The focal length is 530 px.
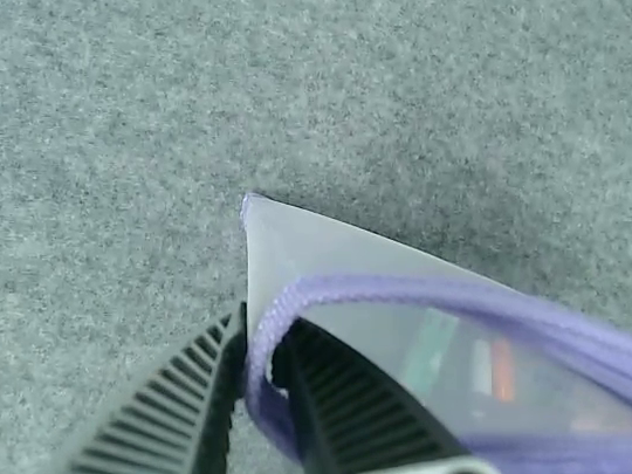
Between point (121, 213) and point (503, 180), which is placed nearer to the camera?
point (121, 213)

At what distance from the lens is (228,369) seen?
0.110 meters

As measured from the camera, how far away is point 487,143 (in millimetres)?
337

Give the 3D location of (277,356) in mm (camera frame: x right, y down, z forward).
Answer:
(-9, 27, 119)

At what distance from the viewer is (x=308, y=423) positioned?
9.6cm

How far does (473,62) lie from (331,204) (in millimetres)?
132

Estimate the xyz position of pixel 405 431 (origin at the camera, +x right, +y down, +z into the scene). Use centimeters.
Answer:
(1.5, 3.2, 8.8)

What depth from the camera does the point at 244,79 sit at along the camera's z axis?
0.309 meters

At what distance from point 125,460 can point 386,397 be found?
0.045 meters

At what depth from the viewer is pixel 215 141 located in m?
0.302

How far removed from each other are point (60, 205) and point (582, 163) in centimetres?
31.8

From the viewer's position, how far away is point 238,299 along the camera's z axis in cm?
29.5

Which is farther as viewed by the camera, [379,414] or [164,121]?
[164,121]

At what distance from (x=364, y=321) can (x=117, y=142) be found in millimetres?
168

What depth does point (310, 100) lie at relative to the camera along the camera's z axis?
1.039 ft

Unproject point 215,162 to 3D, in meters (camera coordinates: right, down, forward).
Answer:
(-0.057, -0.043, 0.300)

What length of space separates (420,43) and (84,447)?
12.36 inches

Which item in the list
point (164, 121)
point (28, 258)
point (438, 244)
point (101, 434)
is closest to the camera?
point (101, 434)

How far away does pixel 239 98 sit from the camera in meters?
0.307

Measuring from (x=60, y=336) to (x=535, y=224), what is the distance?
0.285 metres

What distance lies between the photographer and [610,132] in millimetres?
356

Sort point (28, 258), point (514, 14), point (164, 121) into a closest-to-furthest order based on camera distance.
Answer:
point (28, 258)
point (164, 121)
point (514, 14)
